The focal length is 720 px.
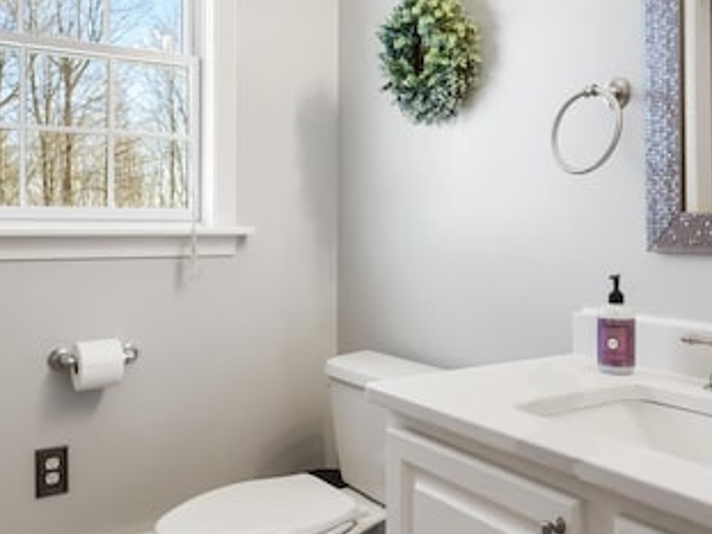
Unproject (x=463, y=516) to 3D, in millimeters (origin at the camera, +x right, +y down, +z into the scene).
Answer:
(157, 365, 1059)

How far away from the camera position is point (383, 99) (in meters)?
2.17

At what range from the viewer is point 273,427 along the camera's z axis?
2.32 meters

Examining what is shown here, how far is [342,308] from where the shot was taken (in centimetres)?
240

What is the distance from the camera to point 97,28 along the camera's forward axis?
207 centimetres

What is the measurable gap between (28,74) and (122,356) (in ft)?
2.72

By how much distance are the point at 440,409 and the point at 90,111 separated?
1.50 meters

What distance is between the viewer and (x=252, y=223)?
2254 millimetres

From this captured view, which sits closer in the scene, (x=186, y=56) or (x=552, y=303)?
(x=552, y=303)

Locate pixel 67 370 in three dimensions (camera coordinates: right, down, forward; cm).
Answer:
(-79, 28, 196)

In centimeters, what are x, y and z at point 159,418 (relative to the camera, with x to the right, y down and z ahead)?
(-58, 44, 211)

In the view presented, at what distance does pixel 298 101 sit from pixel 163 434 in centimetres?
112

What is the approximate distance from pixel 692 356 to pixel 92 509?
161cm

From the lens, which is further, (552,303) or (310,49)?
(310,49)

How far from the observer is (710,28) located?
52.3 inches

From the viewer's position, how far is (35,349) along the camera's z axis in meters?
1.92

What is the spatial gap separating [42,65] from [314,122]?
835mm

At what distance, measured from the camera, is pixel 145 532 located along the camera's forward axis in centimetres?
209

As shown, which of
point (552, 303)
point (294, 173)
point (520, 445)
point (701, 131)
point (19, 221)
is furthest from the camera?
point (294, 173)

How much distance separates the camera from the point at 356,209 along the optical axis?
2320 mm

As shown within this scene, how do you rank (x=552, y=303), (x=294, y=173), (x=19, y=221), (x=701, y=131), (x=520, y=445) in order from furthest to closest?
1. (x=294, y=173)
2. (x=19, y=221)
3. (x=552, y=303)
4. (x=701, y=131)
5. (x=520, y=445)

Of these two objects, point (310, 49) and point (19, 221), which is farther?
point (310, 49)

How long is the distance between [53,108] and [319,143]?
0.82 metres
